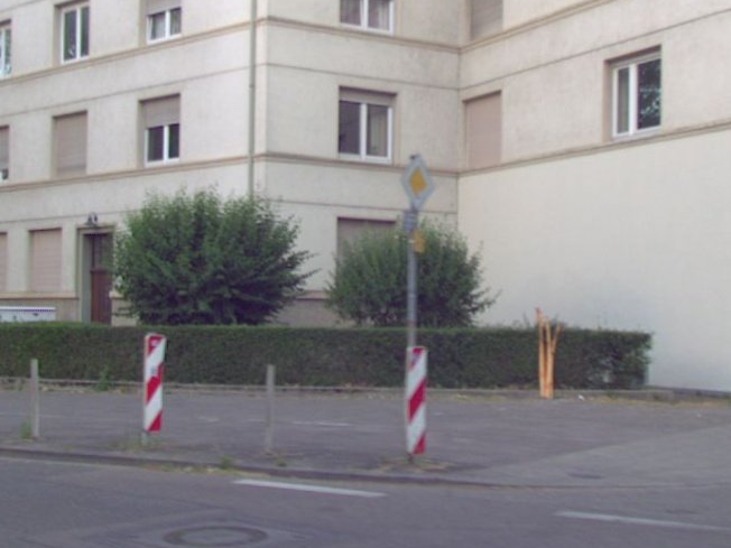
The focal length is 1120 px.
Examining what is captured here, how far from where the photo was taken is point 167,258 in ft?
67.5

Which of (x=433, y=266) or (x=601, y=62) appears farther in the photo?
(x=601, y=62)

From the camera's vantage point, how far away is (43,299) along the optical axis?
98.9ft

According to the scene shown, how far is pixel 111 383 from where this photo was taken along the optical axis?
19456mm

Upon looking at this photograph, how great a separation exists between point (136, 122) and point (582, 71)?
11.2 meters

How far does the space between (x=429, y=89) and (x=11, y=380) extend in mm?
12419

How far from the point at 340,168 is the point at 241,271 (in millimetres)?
5918

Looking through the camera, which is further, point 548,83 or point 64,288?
point 64,288

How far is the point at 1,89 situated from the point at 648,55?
1871 cm

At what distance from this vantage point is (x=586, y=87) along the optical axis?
23.5 metres

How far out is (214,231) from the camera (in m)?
20.8

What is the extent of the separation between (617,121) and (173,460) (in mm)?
15137

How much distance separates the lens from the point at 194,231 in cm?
2089

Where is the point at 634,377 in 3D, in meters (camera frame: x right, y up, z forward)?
(4.55, -1.70, 19.08)

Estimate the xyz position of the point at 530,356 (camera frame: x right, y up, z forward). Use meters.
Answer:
(2.70, -1.33, 18.45)

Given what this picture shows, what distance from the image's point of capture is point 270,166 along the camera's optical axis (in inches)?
986

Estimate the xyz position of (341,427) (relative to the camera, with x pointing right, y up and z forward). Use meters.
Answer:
(-0.30, -1.82, 13.66)

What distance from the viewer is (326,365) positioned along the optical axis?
1843 cm

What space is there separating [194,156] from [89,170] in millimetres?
4069

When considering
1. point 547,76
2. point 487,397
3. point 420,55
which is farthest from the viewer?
point 420,55

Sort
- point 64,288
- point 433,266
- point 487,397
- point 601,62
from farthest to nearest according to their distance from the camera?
point 64,288
point 601,62
point 433,266
point 487,397

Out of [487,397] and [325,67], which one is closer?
[487,397]

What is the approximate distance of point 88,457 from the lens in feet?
37.0
